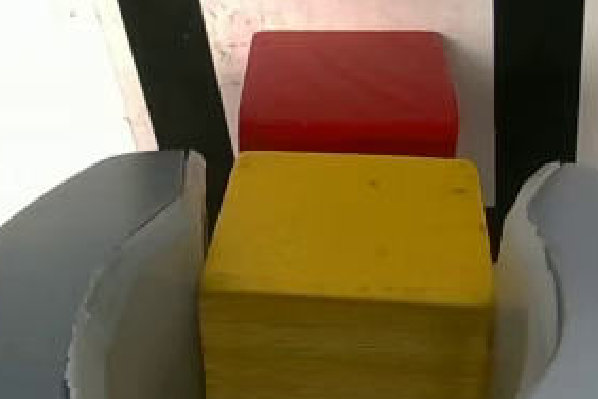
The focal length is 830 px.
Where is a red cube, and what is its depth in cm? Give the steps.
Location: (340, 92)
Opposite edges: (242, 94), (454, 94)
Apparent size = 454 − 242 = 212 px
Actual size ≈ 4.0 cm
Distance = focal length × actual size / apparent size = 830 × 4.0 / 212 = 15.7 cm
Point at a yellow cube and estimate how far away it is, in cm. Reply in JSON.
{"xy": [348, 268], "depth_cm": 11.4}
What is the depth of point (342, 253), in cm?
11.7
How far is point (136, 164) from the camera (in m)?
0.11
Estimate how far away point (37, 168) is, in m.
0.21
